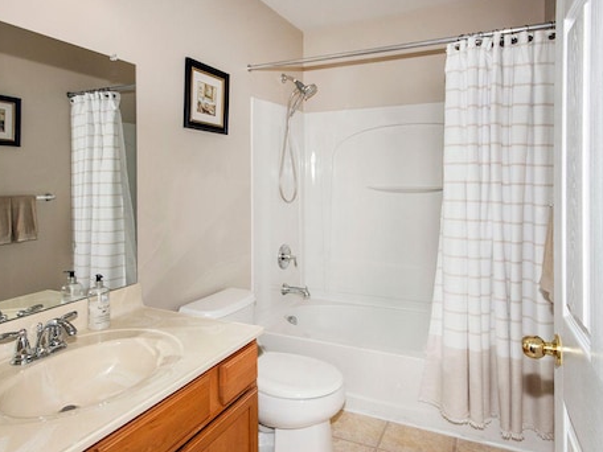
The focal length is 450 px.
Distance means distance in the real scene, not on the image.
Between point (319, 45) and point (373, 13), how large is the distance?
0.47 metres

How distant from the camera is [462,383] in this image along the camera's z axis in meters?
2.34

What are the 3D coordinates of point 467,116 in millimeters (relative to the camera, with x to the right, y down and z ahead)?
(822, -539, 2336)

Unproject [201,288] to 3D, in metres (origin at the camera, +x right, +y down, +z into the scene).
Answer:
(-0.53, 0.33, 2.35)

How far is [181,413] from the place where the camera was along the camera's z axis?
126cm

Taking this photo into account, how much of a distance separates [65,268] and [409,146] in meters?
2.42

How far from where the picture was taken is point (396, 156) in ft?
10.9

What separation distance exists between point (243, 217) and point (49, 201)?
1.30m

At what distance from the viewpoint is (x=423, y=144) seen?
3.22m

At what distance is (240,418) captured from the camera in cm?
157

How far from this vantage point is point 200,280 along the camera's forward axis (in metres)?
2.34

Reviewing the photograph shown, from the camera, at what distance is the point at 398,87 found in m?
3.25

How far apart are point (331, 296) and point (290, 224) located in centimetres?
66

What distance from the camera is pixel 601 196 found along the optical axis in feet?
2.42

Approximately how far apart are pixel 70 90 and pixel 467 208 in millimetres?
1844

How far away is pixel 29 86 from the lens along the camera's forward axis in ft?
4.86

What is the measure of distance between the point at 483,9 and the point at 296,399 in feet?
8.74

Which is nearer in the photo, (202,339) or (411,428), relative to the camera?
(202,339)

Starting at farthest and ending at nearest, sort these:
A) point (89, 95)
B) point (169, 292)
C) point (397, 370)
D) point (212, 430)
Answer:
point (397, 370), point (169, 292), point (89, 95), point (212, 430)

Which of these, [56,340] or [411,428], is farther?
[411,428]

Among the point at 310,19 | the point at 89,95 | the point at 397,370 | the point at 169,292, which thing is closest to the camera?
the point at 89,95

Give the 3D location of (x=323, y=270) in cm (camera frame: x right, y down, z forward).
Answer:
(17, 35, 355)

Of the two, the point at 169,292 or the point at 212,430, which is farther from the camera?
the point at 169,292
